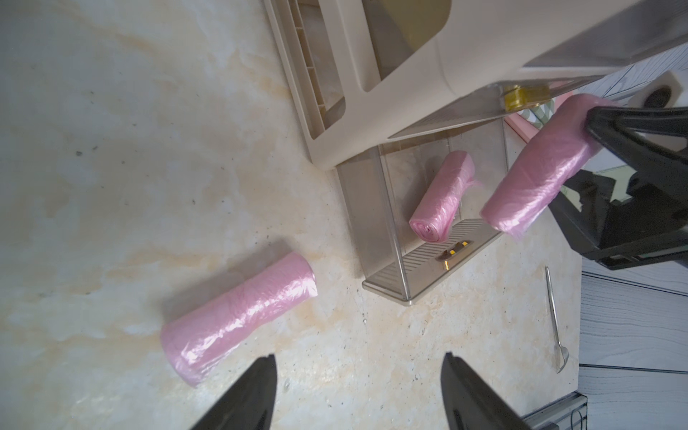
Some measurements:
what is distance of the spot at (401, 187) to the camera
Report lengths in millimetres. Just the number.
274
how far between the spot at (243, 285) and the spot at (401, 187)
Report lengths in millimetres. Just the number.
187
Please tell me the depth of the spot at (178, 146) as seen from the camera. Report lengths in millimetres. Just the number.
164
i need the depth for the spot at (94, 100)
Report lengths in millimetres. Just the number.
142
